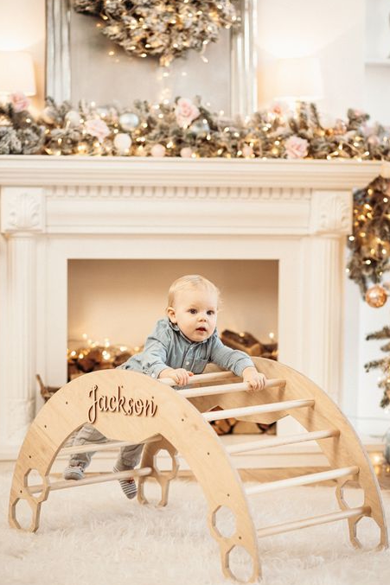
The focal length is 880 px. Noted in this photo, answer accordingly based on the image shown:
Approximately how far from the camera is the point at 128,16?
395 cm

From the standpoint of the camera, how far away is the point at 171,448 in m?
3.09

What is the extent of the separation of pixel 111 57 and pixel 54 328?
1273 millimetres

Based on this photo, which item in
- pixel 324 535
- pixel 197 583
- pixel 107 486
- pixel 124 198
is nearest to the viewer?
pixel 197 583

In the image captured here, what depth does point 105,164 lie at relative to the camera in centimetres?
377

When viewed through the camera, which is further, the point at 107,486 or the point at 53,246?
the point at 53,246

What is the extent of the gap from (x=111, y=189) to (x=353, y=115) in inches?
44.9

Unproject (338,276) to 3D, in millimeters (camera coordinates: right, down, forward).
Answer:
(662, -76, 4064)

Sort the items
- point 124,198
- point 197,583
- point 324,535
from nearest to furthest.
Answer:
point 197,583 < point 324,535 < point 124,198

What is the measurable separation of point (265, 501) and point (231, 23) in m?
2.20

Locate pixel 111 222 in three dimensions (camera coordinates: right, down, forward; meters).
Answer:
(-0.37, -0.31, 3.96)

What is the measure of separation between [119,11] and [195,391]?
2115 millimetres

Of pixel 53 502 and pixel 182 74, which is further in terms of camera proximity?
pixel 182 74

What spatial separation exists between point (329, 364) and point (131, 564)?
1.82 metres

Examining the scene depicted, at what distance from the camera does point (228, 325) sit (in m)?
4.56

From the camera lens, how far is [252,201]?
157 inches

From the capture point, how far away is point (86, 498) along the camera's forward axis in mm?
3136

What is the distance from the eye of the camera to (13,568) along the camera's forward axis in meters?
2.41

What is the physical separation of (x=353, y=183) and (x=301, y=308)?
623 mm

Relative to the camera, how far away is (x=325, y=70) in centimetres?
424

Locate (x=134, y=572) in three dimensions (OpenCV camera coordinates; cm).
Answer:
(-16, 76, 240)

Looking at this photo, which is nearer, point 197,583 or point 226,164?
point 197,583

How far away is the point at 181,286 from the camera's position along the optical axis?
283cm
